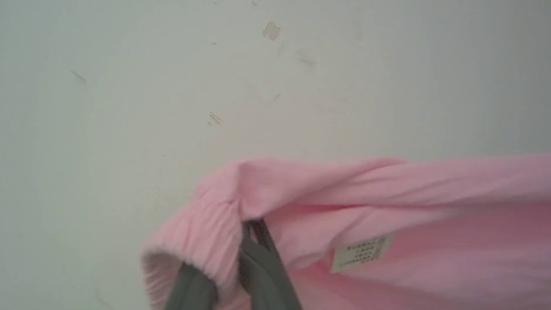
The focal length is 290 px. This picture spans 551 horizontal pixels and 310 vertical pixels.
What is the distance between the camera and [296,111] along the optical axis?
330 millimetres

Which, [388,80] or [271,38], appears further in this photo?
[388,80]

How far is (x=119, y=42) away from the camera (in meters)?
0.28

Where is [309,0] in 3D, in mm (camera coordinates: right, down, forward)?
(37, -169, 325)

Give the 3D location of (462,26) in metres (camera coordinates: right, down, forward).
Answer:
(0.222, -0.153, 0.366)

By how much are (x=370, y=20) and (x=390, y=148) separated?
0.492 ft

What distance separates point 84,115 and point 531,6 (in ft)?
1.78

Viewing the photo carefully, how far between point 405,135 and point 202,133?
240 mm

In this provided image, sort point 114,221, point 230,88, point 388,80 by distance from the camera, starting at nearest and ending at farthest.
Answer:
point 114,221
point 230,88
point 388,80

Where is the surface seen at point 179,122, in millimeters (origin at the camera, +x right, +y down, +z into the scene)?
(-101, -35, 295)

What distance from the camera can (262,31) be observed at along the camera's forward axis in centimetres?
31.5

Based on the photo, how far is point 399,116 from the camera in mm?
360

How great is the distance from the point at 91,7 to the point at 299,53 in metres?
0.22

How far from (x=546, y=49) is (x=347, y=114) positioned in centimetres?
28.7

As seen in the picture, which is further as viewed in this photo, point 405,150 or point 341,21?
point 405,150

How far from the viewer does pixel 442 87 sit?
14.49 inches

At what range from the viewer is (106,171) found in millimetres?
267

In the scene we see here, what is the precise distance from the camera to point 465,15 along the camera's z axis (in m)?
0.36

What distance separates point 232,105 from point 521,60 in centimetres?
37.1

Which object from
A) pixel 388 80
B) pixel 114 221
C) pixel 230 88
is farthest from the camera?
pixel 388 80

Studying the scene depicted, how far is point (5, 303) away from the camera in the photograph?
0.25 metres

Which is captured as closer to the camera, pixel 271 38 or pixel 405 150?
pixel 271 38

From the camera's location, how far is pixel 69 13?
26.4cm
